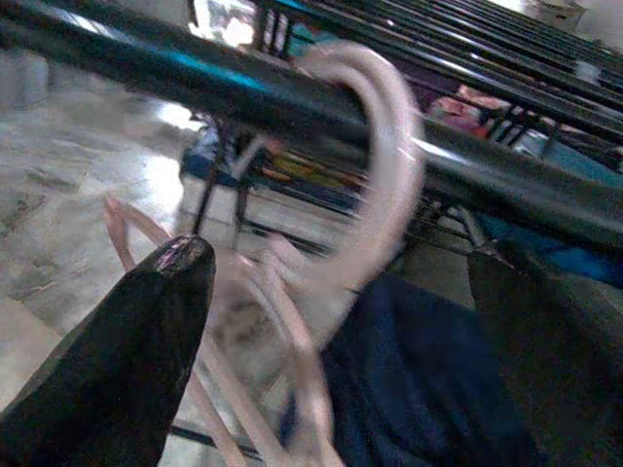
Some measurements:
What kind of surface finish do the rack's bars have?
They look smooth and glossy, with light reflecting off them.
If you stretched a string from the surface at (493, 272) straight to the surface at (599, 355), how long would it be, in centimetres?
3.3 cm
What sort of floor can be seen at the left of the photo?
A shiny, pale, marbled floor
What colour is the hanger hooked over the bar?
Pale pink
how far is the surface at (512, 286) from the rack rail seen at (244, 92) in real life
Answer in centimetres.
7.4 cm
